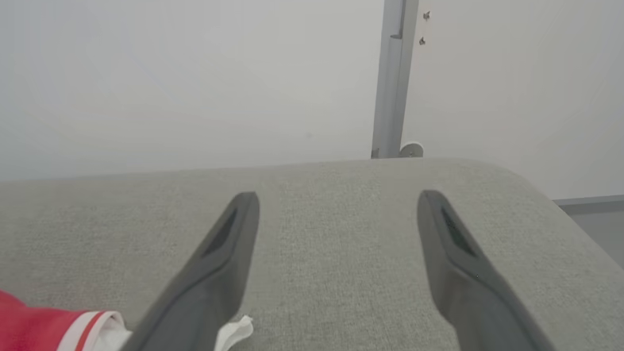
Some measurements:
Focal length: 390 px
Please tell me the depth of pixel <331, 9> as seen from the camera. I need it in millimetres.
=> 509
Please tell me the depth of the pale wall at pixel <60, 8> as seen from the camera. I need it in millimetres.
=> 458
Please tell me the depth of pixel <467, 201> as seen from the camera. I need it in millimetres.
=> 386
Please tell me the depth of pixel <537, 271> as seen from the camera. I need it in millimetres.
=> 310
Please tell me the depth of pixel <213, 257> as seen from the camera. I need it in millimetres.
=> 86
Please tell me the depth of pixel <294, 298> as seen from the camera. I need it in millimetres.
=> 278
